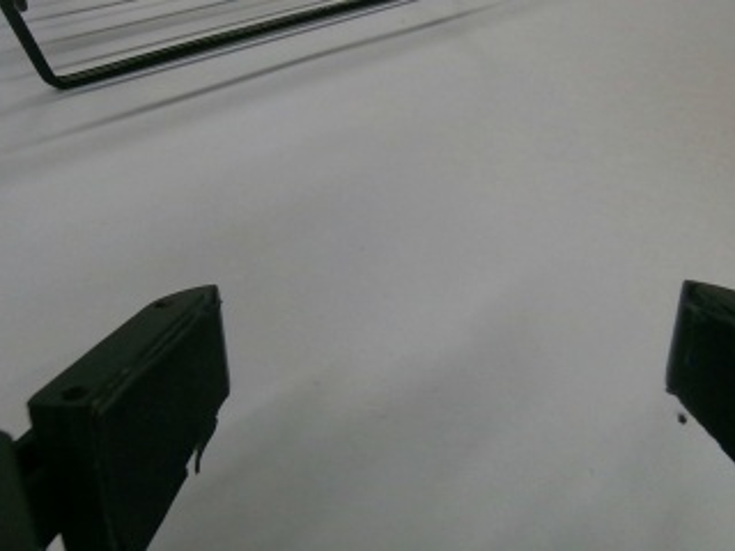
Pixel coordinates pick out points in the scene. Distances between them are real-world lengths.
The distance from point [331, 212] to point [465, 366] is 0.065 m.
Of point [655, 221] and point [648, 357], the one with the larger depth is point [655, 221].
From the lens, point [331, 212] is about 0.160 m away.
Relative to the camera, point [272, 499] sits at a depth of 0.110 m.
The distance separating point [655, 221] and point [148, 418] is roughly 0.167 m.
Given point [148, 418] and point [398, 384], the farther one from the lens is point [398, 384].
